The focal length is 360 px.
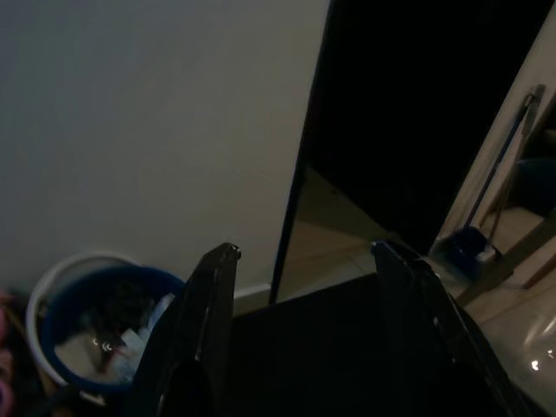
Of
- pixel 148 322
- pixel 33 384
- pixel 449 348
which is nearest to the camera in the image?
pixel 449 348

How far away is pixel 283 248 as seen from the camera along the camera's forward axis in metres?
1.036

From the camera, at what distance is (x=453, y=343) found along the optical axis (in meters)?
0.069

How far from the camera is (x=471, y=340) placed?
0.227 ft

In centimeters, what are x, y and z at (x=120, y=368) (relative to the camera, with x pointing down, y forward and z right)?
(28.8, 61.7, -28.8)

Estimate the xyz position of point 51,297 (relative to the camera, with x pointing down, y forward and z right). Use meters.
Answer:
(0.170, 0.646, -0.429)

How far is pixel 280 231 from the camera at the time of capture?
99.4 cm

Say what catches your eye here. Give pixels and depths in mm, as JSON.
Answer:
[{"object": "bin", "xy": [52, 334], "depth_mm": 585}]

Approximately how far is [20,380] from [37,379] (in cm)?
2.1

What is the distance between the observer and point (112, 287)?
0.728 meters

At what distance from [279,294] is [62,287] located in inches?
25.71

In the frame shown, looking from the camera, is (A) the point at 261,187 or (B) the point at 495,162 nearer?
(A) the point at 261,187

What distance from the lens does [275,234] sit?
3.249 ft

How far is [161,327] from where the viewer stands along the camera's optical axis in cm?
7.6

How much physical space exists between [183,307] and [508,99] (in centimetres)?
138.2

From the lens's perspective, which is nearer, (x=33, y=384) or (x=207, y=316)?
(x=207, y=316)

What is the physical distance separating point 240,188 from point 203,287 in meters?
0.773

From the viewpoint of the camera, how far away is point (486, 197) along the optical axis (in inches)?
57.65
